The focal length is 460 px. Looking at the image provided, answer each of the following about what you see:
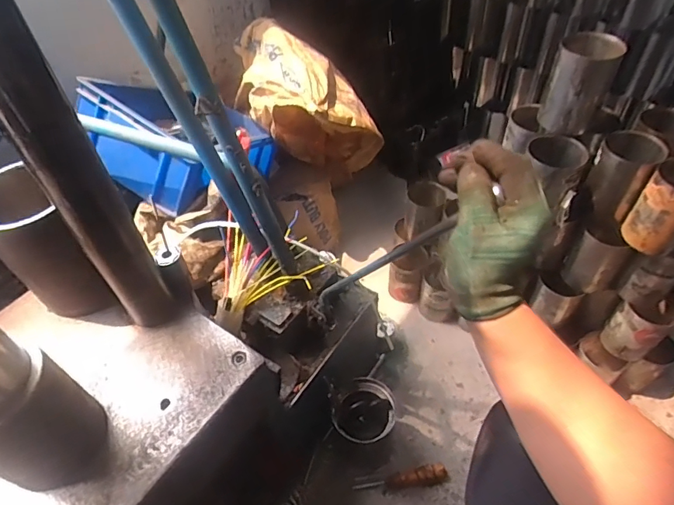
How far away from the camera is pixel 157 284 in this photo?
627 mm

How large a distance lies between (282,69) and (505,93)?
783mm

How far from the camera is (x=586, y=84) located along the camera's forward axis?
2.353 feet

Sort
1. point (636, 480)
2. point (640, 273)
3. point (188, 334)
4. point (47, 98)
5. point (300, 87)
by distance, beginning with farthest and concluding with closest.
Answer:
point (300, 87) → point (640, 273) → point (188, 334) → point (47, 98) → point (636, 480)

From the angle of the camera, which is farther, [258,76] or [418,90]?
[418,90]

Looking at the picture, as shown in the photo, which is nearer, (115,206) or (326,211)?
(115,206)

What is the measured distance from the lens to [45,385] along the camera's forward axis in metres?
0.448

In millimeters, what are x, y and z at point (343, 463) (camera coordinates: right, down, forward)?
(13, 418, 912)

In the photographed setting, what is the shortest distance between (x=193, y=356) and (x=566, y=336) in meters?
0.770

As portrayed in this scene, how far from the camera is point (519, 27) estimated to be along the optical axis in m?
1.317

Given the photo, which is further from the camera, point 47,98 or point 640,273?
point 640,273

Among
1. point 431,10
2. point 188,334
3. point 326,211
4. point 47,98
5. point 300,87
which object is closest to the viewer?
point 47,98

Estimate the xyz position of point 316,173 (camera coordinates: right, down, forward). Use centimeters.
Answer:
(-5.3, -21.0, 122.1)

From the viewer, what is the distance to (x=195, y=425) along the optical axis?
1.816 feet

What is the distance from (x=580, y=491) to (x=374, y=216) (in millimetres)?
1287

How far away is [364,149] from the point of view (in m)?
1.162

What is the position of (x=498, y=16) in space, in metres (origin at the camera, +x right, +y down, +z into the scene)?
(0.472, -0.692, 1.347)

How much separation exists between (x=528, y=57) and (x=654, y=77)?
326 millimetres

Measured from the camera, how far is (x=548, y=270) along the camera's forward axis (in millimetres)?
921

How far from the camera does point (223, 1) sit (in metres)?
1.271

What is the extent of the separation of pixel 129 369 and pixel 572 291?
0.806 metres

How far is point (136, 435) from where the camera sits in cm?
54.8

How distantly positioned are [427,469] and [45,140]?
824 mm
